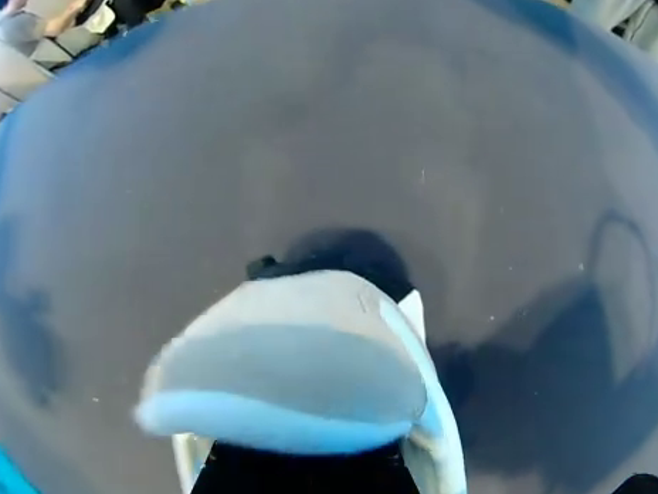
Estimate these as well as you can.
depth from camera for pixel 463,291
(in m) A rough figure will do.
0.15 m
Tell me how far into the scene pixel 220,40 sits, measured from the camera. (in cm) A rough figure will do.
20 cm
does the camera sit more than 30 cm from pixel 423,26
no
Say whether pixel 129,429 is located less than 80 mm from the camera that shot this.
no
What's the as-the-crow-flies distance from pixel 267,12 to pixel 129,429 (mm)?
359 mm
